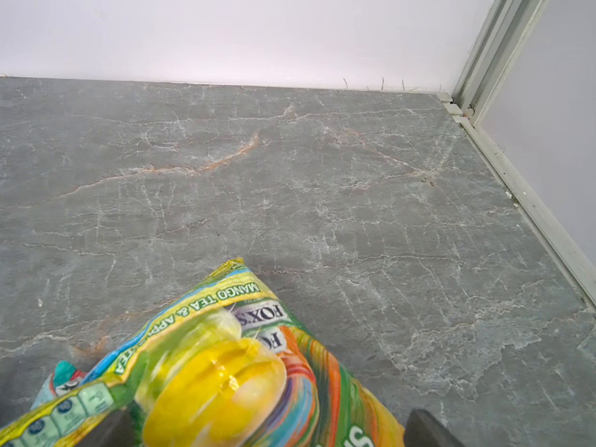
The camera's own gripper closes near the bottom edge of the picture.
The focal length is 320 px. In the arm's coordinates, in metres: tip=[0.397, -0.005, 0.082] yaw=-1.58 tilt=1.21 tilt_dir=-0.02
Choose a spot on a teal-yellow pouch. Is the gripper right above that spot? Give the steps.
Teal-yellow pouch: pixel (240, 380)
Where the gripper would land: (266, 440)
Gap right in the image ≈ -0.009 m
Gap up in the image ≈ 0.015 m
Image right, in the arm's axes = (cos(yaw), sin(yaw)) = (cos(-1.58), sin(-1.58)) = (-0.009, -1.000)
Image up, in the arm's axes = (-sin(yaw), cos(yaw)) = (1.000, -0.009)
Move = gap right · image right + gap up · image up = -0.009 · (-0.009, -1.000) + 0.015 · (1.000, -0.009) = (0.015, 0.009) m
Target = tip + move = (0.397, -0.005) + (0.015, 0.009) = (0.412, 0.004) m
Length of the move = √(0.015² + 0.009²) = 0.017 m
Lined up (within 0.02 m)? 0.017 < 0.02, so yes
